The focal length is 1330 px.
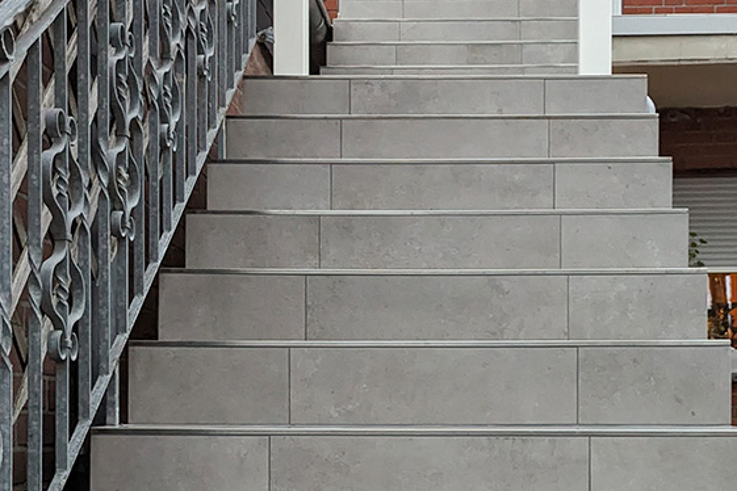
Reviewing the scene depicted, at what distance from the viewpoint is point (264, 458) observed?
2.66m

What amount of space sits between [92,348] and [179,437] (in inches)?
14.7

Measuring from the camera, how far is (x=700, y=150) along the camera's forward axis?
23.0 ft

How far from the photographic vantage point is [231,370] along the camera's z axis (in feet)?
9.49

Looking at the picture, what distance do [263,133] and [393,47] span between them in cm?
120

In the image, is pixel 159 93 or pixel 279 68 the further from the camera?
pixel 279 68

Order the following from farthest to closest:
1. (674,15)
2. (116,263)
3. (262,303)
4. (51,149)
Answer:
(674,15) → (262,303) → (116,263) → (51,149)

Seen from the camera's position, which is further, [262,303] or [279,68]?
[279,68]

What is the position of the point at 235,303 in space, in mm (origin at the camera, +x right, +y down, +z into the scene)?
(-314, 138, 3148)

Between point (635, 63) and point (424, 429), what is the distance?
3670 millimetres

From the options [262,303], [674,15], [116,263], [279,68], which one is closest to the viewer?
[116,263]

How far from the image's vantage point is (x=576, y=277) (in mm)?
3129

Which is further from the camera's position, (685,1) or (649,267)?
(685,1)

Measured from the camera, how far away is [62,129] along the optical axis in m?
2.14

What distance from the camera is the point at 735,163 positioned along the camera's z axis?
7.00m

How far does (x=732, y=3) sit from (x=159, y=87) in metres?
4.54

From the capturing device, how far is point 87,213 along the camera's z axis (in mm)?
2296

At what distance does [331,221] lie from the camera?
3.40 metres

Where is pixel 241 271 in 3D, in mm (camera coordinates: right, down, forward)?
(-303, 61, 3169)

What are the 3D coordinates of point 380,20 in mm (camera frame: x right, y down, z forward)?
(48, -916, 5385)

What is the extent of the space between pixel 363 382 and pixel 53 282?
918mm

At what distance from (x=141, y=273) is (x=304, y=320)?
0.59 meters

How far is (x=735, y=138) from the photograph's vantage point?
7011mm
